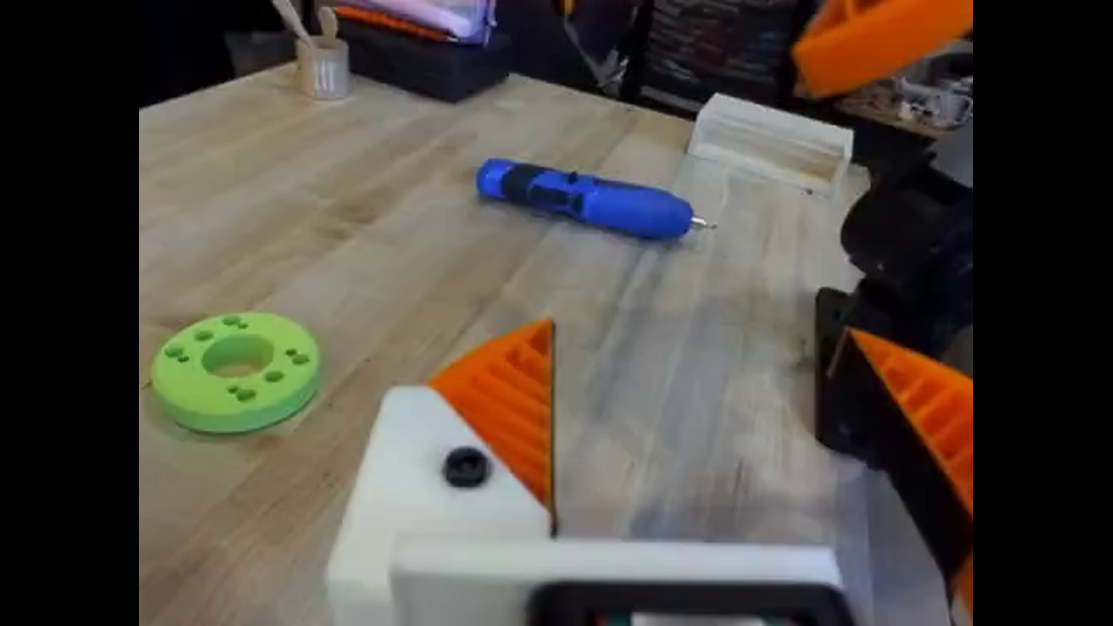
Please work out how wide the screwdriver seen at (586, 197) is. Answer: Somewhere near 47 mm.
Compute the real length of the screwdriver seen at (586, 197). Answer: Best guess, 241 mm.
